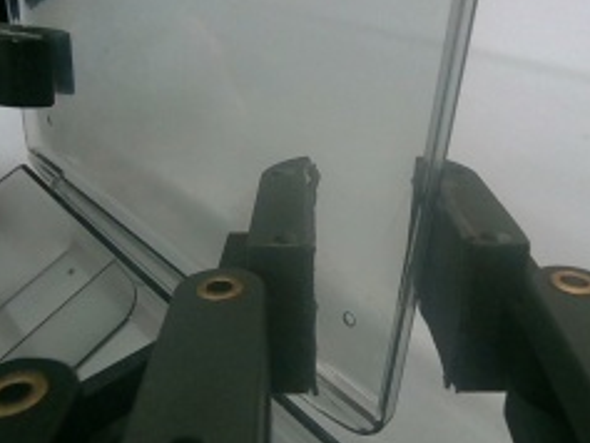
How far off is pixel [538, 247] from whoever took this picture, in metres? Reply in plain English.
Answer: Along the camera's viewing axis, pixel [538, 247] is 0.170 m out.
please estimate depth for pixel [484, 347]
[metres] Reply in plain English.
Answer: The depth of pixel [484, 347] is 0.079 m.
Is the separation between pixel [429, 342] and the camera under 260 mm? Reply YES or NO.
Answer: YES
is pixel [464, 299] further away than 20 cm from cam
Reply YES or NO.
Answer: NO
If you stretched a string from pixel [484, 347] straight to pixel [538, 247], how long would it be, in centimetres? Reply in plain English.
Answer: From pixel [484, 347] to pixel [538, 247] it is 10.5 cm.
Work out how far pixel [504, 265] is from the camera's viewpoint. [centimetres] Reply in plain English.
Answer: Pixel [504, 265] lies at roughly 7.5 cm from the camera.
